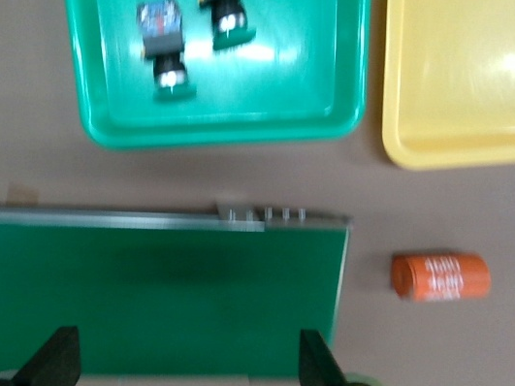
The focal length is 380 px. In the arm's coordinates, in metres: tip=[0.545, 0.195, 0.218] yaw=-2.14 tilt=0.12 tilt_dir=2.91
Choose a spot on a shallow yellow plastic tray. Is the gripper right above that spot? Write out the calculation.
Shallow yellow plastic tray: pixel (455, 43)
Going straight down, the gripper lands at: (194, 233)
Gap right in the image ≈ 0.245 m
Gap up in the image ≈ 0.157 m
Image right, in the arm's axes = (cos(yaw), sin(yaw)) = (cos(-2.14), sin(-2.14)) = (-0.539, -0.842)
Image up, in the arm's axes = (-sin(yaw), cos(yaw)) = (0.842, -0.539)
Move = gap right × image right + gap up × image up = 0.245 × (-0.539, -0.842) + 0.157 × (0.842, -0.539) = (0.000, -0.291) m
New position = tip + move = (0.545, 0.195) + (0.000, -0.291) = (0.545, -0.096) m
Distance to move = √(0.000² + (-0.291)²) = 0.291 m
Lined up (within 0.02 m)? 0.291 ≥ 0.02, so no
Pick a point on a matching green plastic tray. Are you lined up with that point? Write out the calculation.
Matching green plastic tray: pixel (291, 84)
Going straight down, the gripper lands at: (194, 233)
Gap right in the image ≈ 0.092 m
Gap up in the image ≈ 0.121 m
Image right, in the arm's axes = (cos(yaw), sin(yaw)) = (cos(-2.14), sin(-2.14)) = (-0.539, -0.842)
Image up, in the arm's axes = (-sin(yaw), cos(yaw)) = (0.842, -0.539)
Move = gap right × image right + gap up × image up = 0.092 × (-0.539, -0.842) + 0.121 × (0.842, -0.539) = (0.052, -0.143) m
New position = tip + move = (0.545, 0.195) + (0.052, -0.143) = (0.597, 0.052) m
Distance to move = √(0.052² + (-0.143)²) = 0.152 m
Lined up (within 0.02 m)? 0.152 ≥ 0.02, so no
